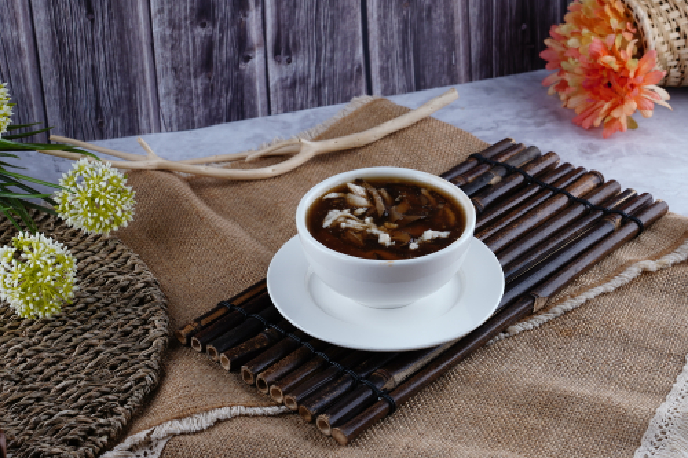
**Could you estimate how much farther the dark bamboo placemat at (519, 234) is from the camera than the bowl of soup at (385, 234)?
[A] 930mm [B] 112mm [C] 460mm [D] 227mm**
[B]

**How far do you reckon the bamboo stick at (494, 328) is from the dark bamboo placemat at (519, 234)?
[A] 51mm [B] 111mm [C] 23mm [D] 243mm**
[B]

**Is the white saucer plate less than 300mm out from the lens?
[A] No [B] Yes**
[A]

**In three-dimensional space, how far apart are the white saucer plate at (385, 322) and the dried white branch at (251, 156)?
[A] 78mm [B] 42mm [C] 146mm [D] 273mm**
[D]

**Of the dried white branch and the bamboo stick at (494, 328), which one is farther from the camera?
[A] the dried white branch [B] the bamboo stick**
[A]

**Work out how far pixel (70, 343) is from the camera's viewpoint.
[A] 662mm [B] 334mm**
[A]

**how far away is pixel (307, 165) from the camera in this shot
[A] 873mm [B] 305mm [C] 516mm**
[A]

